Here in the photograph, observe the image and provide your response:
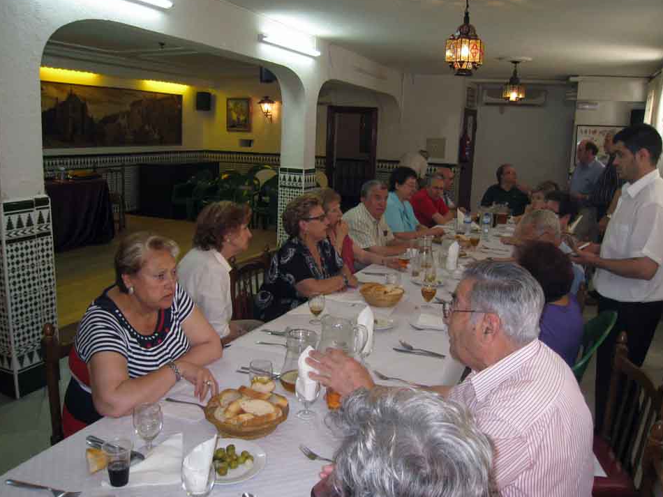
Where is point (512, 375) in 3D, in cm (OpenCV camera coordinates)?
(48, 34, 152)

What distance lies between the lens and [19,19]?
349 centimetres

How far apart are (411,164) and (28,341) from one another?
19.3ft

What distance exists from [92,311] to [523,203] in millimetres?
6704

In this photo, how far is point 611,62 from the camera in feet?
26.8

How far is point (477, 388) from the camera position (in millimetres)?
1566

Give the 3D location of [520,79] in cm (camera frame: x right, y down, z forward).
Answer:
(360, -320, 1087)

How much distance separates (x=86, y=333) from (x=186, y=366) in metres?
0.38

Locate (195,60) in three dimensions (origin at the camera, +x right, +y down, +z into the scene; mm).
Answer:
(-2359, -3247, 9940)

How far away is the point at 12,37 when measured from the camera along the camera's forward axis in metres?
3.46

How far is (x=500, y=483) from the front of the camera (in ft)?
4.41

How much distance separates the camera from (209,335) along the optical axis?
2.37 m

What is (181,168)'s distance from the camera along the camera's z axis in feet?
37.8

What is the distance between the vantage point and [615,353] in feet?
7.58

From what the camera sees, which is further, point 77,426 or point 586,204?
point 586,204

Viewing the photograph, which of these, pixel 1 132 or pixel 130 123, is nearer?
pixel 1 132

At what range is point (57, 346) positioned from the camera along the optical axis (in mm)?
2054

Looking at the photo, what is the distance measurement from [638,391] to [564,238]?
1.96 meters

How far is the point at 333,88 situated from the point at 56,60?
478 cm

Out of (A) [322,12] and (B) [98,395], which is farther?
(A) [322,12]

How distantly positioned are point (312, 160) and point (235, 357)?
544 centimetres

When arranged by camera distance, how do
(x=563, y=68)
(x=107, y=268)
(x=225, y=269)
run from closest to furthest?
1. (x=225, y=269)
2. (x=107, y=268)
3. (x=563, y=68)

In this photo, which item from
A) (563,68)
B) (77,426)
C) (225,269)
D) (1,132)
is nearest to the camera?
(77,426)
